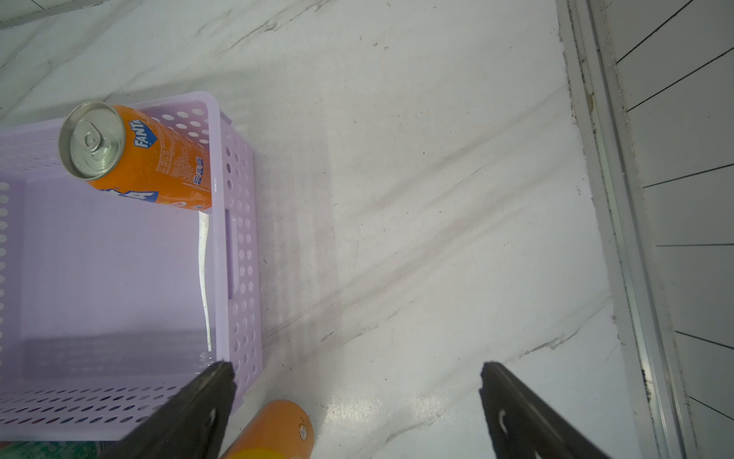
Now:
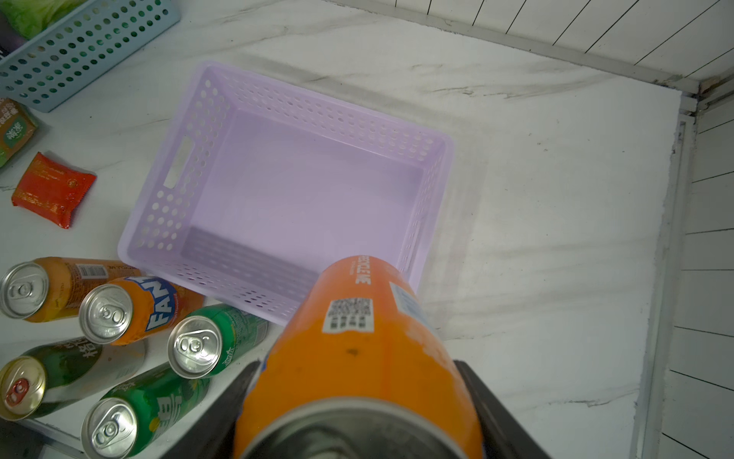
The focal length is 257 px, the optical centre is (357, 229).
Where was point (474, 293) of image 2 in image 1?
[359, 269]
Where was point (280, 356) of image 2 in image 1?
moved
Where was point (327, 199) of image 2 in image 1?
[155, 238]
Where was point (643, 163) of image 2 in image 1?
out of view
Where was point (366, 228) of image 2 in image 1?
[208, 251]
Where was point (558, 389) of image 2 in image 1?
[505, 344]
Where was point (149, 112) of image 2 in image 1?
out of view
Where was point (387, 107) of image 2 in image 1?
[186, 94]
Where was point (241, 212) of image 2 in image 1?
[70, 299]
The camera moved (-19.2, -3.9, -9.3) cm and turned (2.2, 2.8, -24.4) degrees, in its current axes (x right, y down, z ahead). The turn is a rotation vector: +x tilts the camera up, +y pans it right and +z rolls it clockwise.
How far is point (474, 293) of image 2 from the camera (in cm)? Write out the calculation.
Same point in image 1: (359, 269)
Lens distortion: small
With the camera's turn undone = (359, 269) rotated by (-2.2, -2.8, 24.4) degrees = (328, 274)
Disparity in x = 328 - 474 = -146 px
Pixels from centre = 328 - 357 = -29 px
Depth = (focal length · move right - pixels from centre · move ahead) / disparity = (257 · (-19.2) - (-29) · (-9.3)) / (-146) = (-4934.4 - 269.7) / (-146) = -5204.1 / (-146) = 35.6 cm
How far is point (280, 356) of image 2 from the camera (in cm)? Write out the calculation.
Same point in image 1: it moved, so can't triangulate
Depth ≈ 6.6 cm
